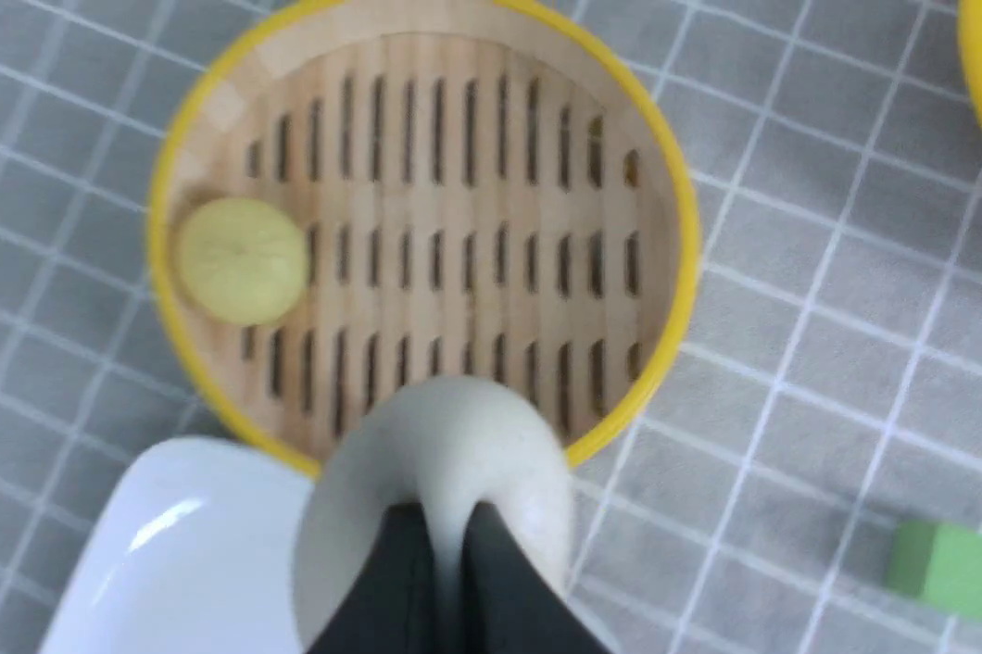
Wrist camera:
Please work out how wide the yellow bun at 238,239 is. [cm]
5.5cm

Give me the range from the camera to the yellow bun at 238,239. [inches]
13.9in

